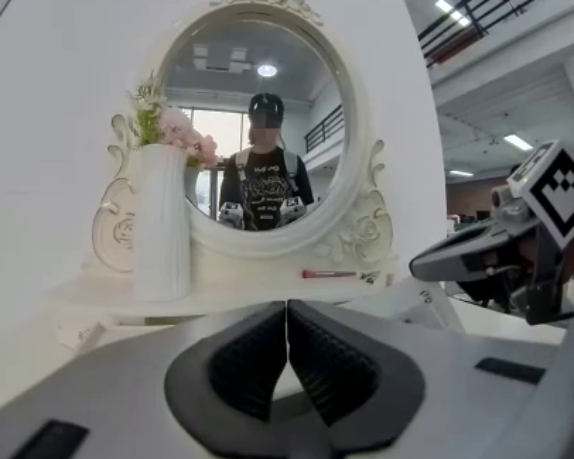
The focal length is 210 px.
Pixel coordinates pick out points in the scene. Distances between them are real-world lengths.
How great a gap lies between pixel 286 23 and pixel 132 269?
0.69 m

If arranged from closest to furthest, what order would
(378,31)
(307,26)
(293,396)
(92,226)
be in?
(293,396), (92,226), (307,26), (378,31)

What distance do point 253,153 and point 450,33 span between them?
3.68 m

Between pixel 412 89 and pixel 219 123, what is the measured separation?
0.63m

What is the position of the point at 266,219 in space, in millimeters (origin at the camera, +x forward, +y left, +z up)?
(448, 44, 21)

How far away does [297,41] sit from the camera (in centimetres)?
43.6

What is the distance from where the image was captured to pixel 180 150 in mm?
295

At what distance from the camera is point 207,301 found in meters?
0.32

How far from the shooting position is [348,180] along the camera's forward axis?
18.25 inches

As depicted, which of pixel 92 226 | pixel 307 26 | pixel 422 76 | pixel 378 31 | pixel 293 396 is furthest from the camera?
pixel 422 76

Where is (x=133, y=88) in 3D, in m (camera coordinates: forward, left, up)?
(0.314, 0.312, 0.275)

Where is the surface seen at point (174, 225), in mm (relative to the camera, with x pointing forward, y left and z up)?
(296, 167, 4)

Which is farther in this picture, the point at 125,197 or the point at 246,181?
the point at 246,181

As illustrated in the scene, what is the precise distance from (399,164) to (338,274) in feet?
1.13

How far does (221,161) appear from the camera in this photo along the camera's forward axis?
0.43m

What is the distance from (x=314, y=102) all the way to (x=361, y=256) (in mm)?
399

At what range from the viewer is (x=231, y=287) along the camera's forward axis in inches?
15.16

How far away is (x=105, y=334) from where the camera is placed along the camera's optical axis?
20.1cm

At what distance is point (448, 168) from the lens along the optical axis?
441.6cm

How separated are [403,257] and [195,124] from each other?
61.4 cm

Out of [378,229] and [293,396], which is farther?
[378,229]

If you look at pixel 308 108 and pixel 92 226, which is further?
pixel 308 108

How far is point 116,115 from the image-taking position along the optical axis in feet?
1.03
